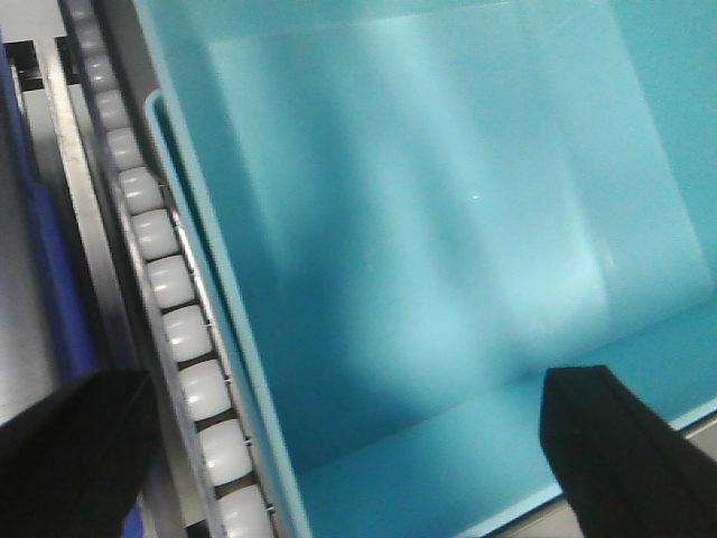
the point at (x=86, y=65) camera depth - 35 centimeters.
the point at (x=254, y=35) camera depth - 31 centimeters.
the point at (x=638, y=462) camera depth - 8 centimeters.
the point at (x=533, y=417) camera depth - 27 centimeters.
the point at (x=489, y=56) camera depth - 35 centimeters.
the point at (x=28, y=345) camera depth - 27 centimeters.
